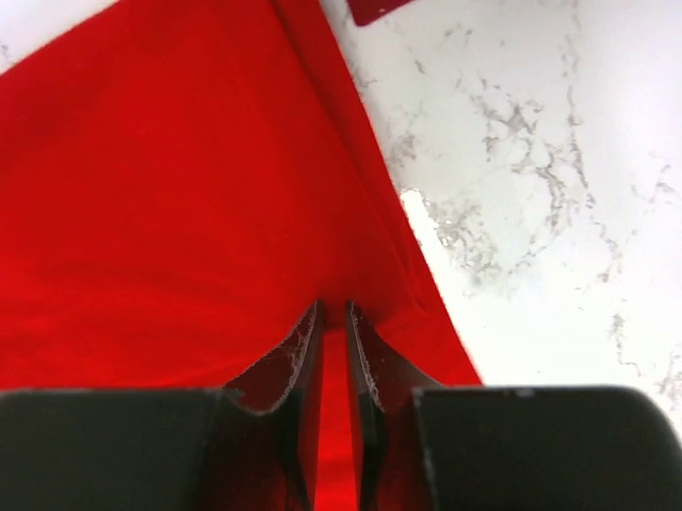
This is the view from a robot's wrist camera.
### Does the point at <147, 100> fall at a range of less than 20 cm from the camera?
Yes

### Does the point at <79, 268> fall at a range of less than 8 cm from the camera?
No

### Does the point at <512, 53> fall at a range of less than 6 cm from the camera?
No

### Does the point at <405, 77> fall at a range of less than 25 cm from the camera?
Yes

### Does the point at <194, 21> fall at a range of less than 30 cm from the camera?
Yes

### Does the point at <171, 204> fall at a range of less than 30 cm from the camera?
Yes

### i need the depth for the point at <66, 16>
13.1 cm

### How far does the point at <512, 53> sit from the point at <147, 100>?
11.8 cm

